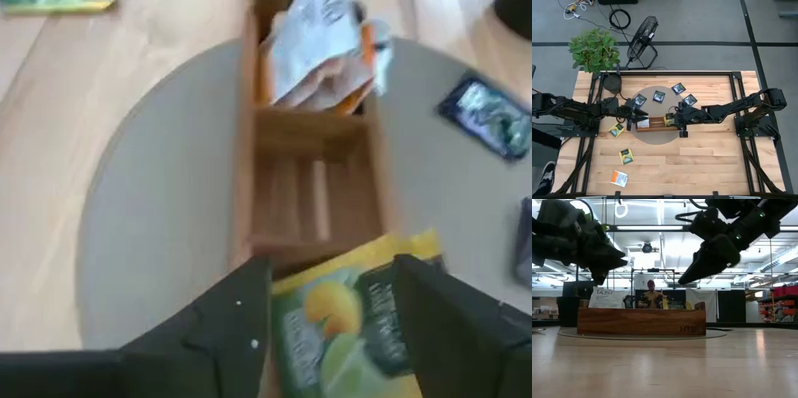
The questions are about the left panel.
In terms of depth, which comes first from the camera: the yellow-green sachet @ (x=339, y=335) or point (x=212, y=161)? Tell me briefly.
The yellow-green sachet @ (x=339, y=335).

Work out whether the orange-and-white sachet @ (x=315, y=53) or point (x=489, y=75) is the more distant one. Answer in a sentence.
My answer is point (x=489, y=75).

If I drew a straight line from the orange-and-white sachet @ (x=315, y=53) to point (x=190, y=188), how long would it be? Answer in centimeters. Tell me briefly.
Looks like 10.3 cm.

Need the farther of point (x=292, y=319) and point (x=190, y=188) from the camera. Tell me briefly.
Point (x=190, y=188).

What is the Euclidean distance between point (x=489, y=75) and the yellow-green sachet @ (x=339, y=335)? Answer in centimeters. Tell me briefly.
Around 29.7 cm.

